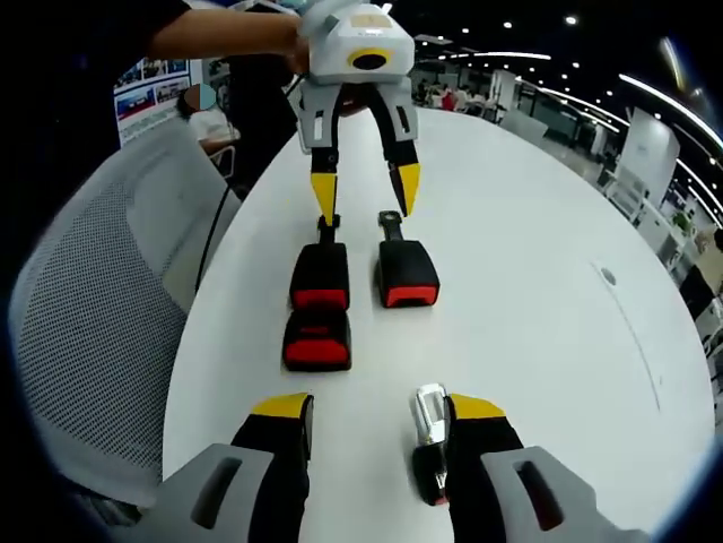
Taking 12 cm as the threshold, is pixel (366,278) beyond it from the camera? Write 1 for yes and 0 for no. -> 1
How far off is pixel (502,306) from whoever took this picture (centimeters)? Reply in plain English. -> Looks like 23.0 cm.
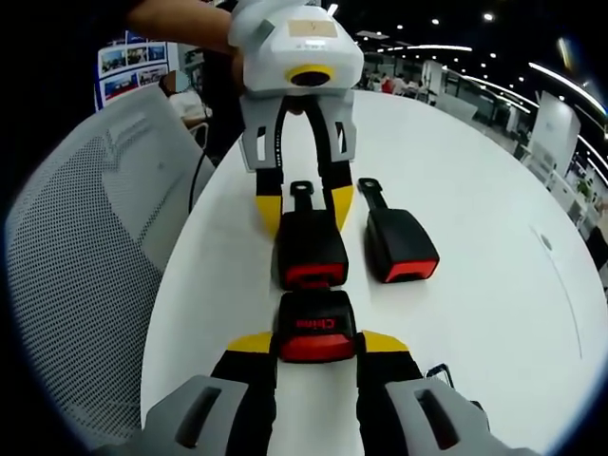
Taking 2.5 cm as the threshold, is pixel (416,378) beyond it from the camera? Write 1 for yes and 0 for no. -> 1
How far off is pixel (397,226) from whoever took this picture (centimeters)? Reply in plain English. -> Looks like 17.6 cm.
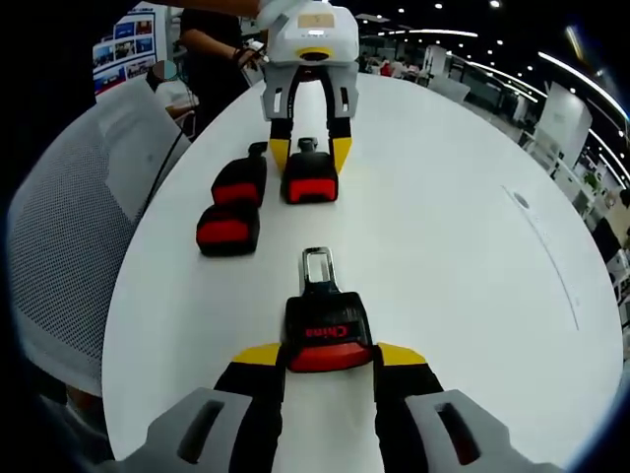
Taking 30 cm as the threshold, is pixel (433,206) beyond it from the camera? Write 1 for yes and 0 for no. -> 0
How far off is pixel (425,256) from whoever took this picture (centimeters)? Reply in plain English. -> Looks like 17.4 cm.
